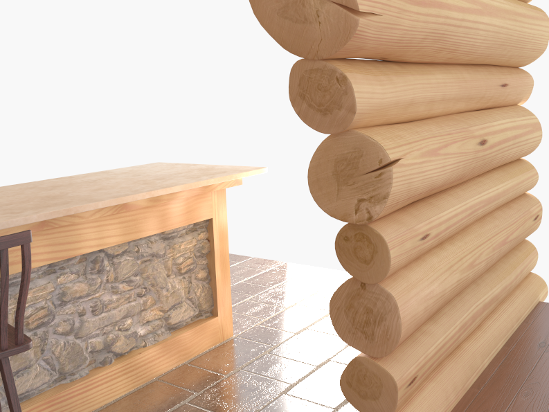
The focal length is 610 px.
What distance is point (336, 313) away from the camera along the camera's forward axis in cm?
323

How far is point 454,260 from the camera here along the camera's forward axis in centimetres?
365

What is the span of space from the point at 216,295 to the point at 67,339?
1227mm

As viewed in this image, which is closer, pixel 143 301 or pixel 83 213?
pixel 83 213

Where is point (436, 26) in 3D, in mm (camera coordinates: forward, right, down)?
(3080, 820, -908)

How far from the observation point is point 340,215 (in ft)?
9.85

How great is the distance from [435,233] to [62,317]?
2157 mm

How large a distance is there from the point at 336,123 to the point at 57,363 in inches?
82.7

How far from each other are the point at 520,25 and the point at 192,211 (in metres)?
2.64

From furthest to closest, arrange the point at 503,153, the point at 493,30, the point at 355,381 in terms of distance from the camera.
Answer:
the point at 503,153
the point at 493,30
the point at 355,381

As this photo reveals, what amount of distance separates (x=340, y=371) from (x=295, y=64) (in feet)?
7.13

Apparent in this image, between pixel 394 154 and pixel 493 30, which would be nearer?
pixel 394 154

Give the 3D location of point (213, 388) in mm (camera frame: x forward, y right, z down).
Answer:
(3880, -381, 1142)

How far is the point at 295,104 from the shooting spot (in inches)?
114

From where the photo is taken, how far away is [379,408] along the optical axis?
10.4 ft

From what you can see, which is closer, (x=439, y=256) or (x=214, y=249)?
(x=439, y=256)

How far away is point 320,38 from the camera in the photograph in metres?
2.58

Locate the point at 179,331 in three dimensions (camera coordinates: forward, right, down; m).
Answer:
(4.29, -0.66, 0.87)

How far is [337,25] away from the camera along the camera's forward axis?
8.20 ft

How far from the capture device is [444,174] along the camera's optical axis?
11.0 feet

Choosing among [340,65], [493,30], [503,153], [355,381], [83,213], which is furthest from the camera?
[503,153]

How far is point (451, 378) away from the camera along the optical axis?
3.65 metres

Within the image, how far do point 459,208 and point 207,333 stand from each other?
1.98 meters
